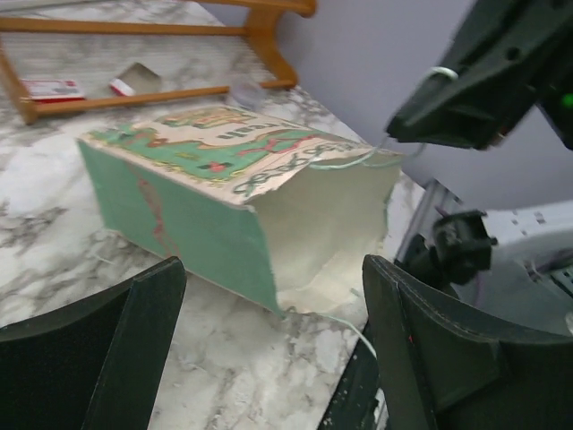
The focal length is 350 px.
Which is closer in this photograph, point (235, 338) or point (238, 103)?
point (235, 338)

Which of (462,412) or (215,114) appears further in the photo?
(215,114)

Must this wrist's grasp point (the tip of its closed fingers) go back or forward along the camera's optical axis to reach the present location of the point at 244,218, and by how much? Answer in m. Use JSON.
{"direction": "forward", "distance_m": 0.073}

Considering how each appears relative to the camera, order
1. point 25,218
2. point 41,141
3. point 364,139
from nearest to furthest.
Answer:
point 25,218 → point 41,141 → point 364,139

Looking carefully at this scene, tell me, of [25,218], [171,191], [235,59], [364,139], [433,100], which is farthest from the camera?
[364,139]

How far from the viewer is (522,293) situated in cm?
69.3

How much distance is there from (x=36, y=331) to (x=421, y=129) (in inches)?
8.32

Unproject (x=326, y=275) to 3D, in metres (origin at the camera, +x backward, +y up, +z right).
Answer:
(-0.389, -0.061, 0.040)

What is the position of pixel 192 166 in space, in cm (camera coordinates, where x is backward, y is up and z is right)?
(-26.2, 4.0, -7.3)

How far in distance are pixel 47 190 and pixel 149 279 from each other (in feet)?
1.230

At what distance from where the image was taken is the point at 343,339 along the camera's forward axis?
0.464 metres

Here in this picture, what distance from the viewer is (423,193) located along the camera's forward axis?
0.755 m

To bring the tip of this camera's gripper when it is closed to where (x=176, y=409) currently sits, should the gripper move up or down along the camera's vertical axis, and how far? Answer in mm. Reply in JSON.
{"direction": "down", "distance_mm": 165}

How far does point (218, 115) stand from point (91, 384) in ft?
1.032

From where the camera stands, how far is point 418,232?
0.662m

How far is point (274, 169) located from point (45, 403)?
0.621 ft

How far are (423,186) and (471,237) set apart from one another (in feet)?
1.141

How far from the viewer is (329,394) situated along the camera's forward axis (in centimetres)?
41.3

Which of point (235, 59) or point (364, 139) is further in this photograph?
point (364, 139)

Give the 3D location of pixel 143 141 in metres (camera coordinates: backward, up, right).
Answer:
(-0.306, 0.068, -0.128)

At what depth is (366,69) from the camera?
0.725m

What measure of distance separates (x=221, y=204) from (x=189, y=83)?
1.541 ft

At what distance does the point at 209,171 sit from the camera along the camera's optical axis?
252 millimetres

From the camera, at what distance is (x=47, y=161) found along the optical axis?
420 millimetres

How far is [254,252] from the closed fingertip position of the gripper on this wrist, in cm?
9.2

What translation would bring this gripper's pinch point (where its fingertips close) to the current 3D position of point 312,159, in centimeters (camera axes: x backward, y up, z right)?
(-9.3, 6.0, 2.3)

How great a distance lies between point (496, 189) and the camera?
740mm
